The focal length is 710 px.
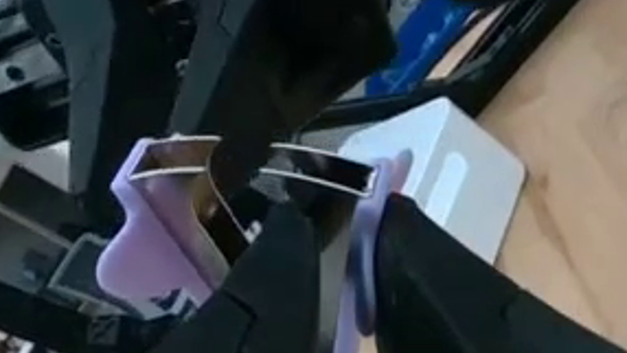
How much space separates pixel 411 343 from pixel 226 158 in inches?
2.54

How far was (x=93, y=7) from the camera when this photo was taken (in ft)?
0.559

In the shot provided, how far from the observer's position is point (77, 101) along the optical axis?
0.155m

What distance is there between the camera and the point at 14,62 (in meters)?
0.214

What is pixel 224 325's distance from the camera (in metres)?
0.067

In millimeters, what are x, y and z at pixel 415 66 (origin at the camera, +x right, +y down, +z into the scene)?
(357, -391, 2521)

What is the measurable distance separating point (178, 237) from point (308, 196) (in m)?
0.021

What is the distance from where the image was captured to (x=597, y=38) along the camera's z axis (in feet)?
1.814

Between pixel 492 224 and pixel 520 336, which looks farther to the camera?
pixel 492 224

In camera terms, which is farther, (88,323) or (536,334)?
(88,323)

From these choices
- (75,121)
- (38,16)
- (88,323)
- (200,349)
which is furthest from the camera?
(88,323)

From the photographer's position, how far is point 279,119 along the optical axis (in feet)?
0.508

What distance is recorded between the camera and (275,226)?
0.307ft

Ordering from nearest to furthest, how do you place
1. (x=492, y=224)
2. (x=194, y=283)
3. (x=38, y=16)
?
(x=194, y=283), (x=38, y=16), (x=492, y=224)

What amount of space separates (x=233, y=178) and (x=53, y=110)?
0.392 feet

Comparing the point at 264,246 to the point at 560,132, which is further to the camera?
the point at 560,132

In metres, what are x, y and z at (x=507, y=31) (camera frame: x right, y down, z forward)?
(0.173, -0.131, 0.639)

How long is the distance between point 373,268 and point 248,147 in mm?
57

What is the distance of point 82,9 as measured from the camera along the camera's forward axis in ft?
0.563

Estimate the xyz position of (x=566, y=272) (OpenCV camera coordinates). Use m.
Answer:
(0.153, 0.058, 0.449)

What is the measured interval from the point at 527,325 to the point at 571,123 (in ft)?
1.599

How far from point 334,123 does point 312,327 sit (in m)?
0.599

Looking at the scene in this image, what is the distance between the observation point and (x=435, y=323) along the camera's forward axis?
2.84 inches
